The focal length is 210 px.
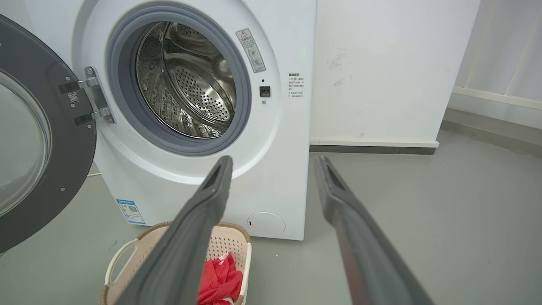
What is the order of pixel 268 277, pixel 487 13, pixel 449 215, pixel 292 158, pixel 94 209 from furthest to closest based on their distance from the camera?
pixel 487 13
pixel 94 209
pixel 449 215
pixel 268 277
pixel 292 158

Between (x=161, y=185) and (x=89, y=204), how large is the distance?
55.8 centimetres

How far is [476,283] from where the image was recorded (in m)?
0.526

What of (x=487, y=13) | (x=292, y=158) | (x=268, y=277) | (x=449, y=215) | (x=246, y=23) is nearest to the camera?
(x=246, y=23)

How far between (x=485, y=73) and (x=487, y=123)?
0.299 meters

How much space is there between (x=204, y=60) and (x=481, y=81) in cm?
157.9

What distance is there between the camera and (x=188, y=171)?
0.584 meters

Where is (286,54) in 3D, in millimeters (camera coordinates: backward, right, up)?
(-384, 33, 177)

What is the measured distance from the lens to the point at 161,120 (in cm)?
61.2

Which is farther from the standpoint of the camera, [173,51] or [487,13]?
[487,13]

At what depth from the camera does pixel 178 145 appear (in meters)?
0.554

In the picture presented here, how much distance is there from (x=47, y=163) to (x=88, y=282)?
0.398m

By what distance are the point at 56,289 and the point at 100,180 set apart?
0.575 meters

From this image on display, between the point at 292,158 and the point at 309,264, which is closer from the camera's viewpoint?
the point at 292,158

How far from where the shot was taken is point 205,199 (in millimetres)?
85

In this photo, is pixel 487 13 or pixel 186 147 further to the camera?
pixel 487 13

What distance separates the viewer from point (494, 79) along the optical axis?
1162 millimetres

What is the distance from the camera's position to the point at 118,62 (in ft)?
1.525

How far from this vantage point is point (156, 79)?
0.790 metres

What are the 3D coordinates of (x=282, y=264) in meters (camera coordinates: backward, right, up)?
(-0.619, 0.041, -0.332)

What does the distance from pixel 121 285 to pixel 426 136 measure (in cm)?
129.3

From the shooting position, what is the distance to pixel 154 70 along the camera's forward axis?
2.545 ft

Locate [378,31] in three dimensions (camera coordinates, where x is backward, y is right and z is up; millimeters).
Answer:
(-836, 444, 488)
